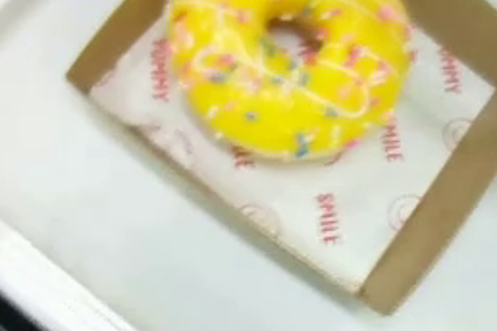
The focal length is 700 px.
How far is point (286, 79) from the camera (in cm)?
23.8
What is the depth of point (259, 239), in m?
0.258
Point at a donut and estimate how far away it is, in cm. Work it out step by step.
Location: (305, 102)
Edges: (168, 49), (408, 34)
Size in pixels = √((408 - 168)² + (49 - 34)²) = 240 px
Real size ≈ 9.0 cm
Distance from the camera = focal length × real size / size in pixels = 700 × 9.0 / 240 = 26.2 cm
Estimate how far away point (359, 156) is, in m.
0.273
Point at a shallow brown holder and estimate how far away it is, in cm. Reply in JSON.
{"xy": [442, 4], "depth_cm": 27.4}
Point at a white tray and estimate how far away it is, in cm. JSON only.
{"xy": [12, 168], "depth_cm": 24.3}
